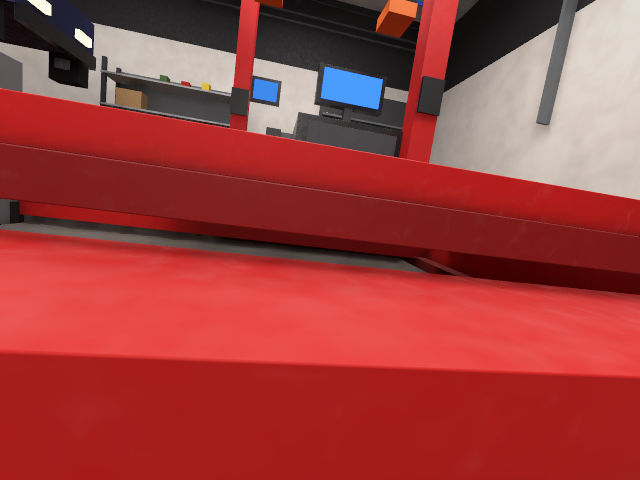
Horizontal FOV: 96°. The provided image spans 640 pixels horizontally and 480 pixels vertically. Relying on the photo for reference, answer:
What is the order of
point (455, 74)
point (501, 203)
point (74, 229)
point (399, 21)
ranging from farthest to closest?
point (455, 74), point (399, 21), point (74, 229), point (501, 203)

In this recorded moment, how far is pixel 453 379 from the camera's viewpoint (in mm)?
168

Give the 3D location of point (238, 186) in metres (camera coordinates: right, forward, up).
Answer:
(-0.100, 0.353, 0.066)

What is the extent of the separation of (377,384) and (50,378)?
0.526ft

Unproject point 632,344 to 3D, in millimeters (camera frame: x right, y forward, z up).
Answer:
(272, 250, -91)

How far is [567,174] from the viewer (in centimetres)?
358.4

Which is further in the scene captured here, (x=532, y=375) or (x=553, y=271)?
(x=553, y=271)

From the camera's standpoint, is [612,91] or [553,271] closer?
[553,271]

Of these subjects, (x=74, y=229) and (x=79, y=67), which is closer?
(x=74, y=229)

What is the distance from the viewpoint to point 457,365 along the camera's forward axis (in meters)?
0.172

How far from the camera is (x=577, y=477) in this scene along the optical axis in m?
0.196

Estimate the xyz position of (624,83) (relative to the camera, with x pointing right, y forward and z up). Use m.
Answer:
(3.267, 3.089, 1.679)

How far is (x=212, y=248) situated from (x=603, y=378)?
1.661 m

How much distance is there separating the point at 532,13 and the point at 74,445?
6.489 meters

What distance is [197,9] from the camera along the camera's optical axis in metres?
5.911

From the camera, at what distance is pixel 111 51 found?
5.792 metres

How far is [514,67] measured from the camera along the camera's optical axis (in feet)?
15.180

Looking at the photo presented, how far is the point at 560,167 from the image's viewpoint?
3683 millimetres

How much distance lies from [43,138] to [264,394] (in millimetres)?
394

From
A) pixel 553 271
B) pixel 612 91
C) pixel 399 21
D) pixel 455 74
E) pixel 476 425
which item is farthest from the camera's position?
pixel 455 74

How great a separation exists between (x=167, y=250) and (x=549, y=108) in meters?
5.118

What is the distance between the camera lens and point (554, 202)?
17.62 inches

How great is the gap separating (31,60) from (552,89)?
29.604 ft
